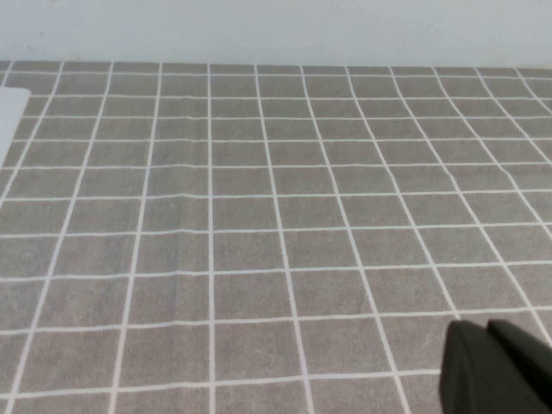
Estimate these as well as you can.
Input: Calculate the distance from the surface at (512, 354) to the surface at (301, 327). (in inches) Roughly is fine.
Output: Roughly 8in in a straight line.
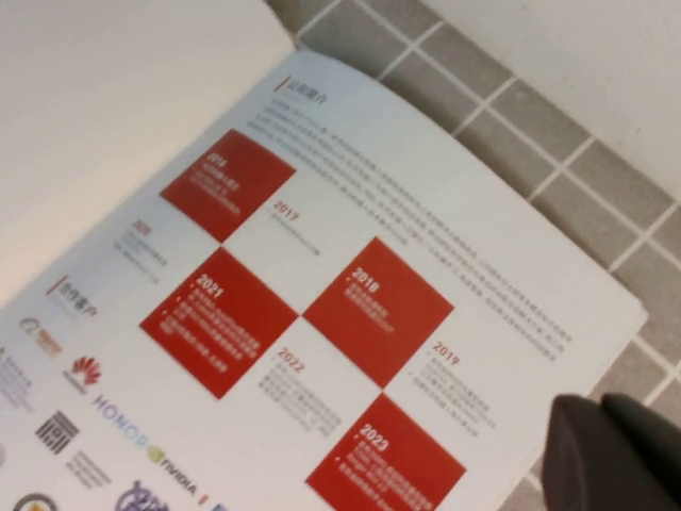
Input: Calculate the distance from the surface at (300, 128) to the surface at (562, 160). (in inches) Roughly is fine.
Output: Roughly 5in in a straight line.
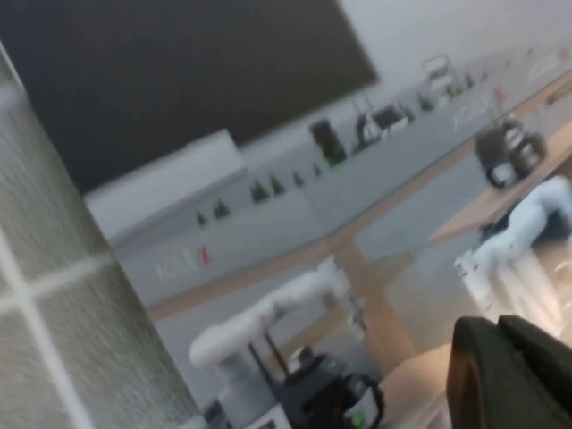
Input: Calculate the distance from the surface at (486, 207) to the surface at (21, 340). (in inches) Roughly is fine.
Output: Roughly 5in in a straight line.
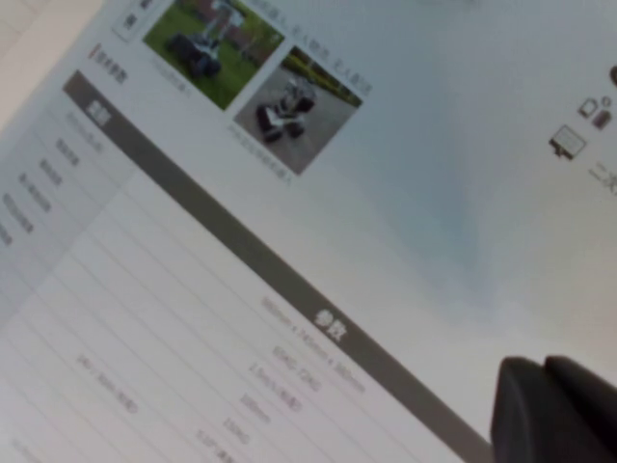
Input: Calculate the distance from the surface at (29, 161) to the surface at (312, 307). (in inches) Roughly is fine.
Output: Roughly 4in in a straight line.
